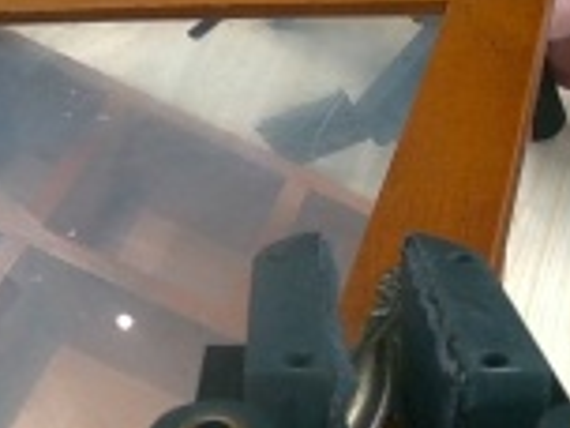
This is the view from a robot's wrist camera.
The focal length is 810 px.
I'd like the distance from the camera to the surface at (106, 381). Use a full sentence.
The range from the camera to the surface at (106, 381) is 169 millimeters.
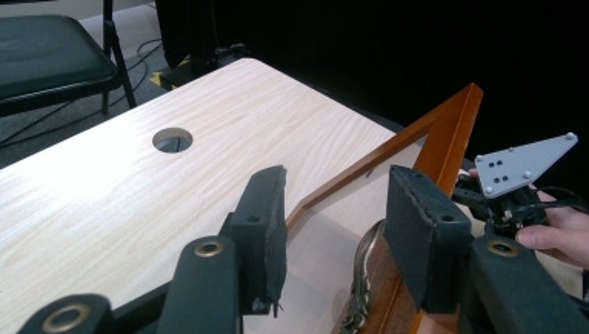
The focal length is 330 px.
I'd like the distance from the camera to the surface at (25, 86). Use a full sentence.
The range from the camera to the surface at (25, 86) is 798 millimeters.
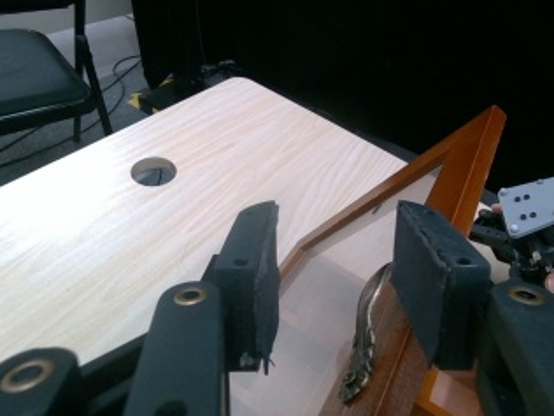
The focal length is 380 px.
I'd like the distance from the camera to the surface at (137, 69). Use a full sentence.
The range from the camera to the surface at (137, 69) is 1794 millimeters.
